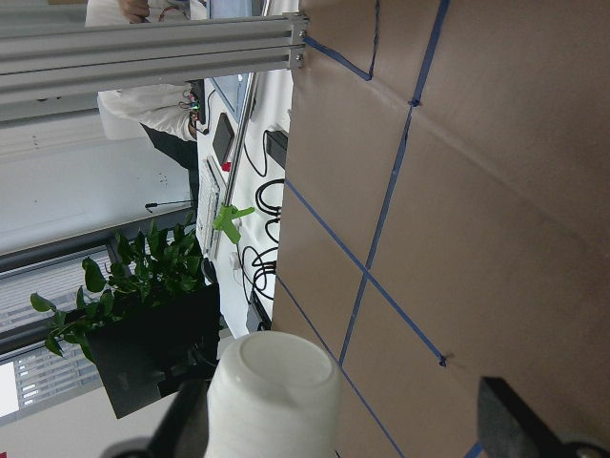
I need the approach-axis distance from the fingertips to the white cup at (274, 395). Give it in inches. 0.7
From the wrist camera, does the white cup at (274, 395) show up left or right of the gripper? left
